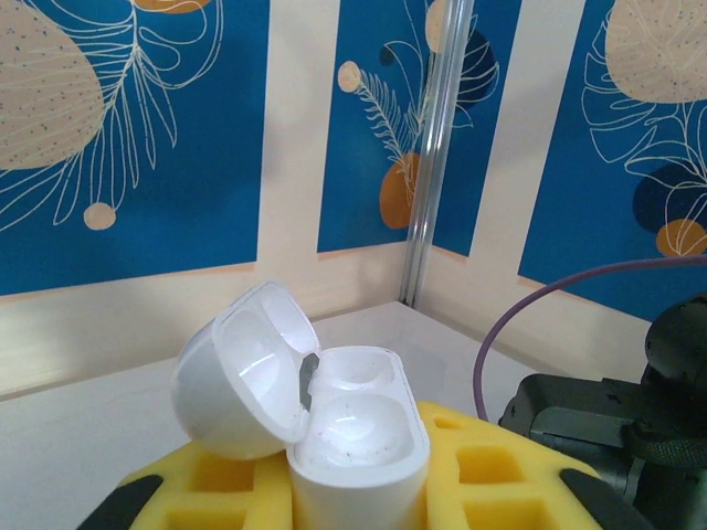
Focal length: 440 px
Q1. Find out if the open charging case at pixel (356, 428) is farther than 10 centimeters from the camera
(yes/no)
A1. No.

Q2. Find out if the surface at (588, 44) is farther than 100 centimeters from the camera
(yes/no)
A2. No.

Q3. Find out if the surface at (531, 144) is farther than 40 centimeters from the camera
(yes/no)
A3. Yes.

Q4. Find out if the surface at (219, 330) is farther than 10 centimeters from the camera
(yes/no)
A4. No.

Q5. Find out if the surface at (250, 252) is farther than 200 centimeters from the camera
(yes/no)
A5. No.

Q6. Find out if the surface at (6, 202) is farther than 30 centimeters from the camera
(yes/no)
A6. Yes.

